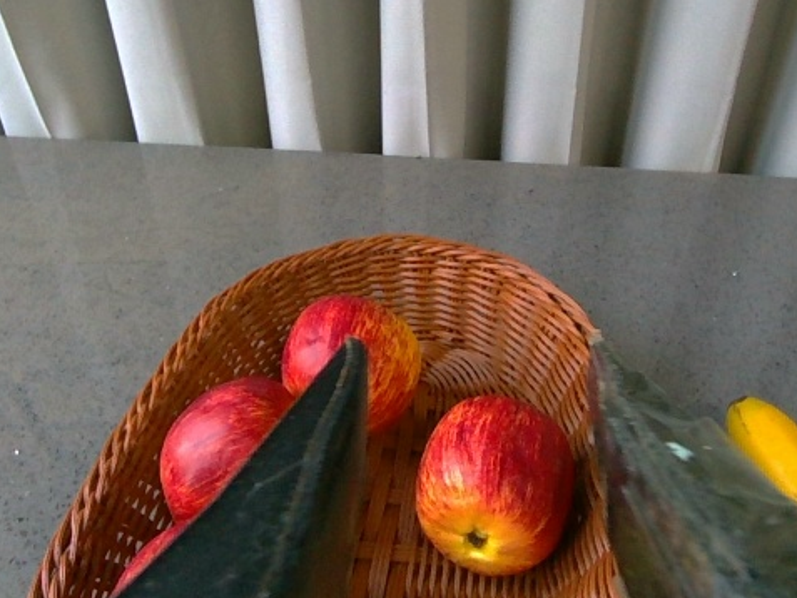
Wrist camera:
lateral move to align with the apple at 497,476:
2.6cm right.
side shift to align with the wicker basket at 497,326:
4.5cm right.
forward gap from fingertips along the gripper's pointing direction to the apple at 497,476:
10.6cm.
